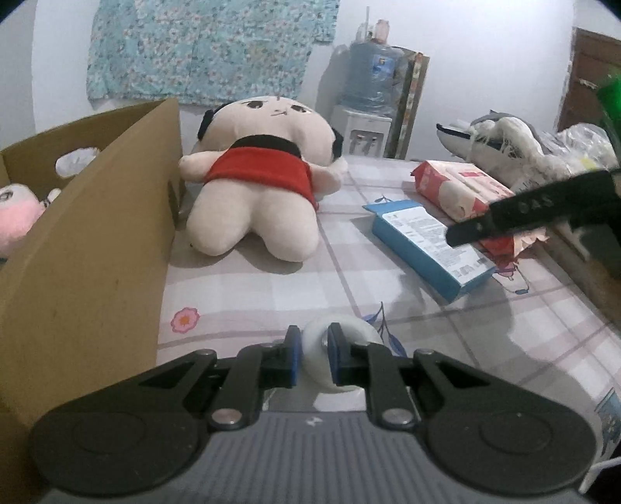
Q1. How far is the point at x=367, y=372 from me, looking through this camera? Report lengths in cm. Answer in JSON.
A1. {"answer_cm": 9.2}

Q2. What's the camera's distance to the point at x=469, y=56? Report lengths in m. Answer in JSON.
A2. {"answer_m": 1.299}

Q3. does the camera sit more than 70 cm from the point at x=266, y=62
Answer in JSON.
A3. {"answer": true}

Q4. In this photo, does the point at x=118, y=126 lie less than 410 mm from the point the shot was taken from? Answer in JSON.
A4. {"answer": true}

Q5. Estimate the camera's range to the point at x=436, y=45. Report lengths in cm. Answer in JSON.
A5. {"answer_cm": 124.9}

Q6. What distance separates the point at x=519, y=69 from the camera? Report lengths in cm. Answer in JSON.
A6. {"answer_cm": 135.5}

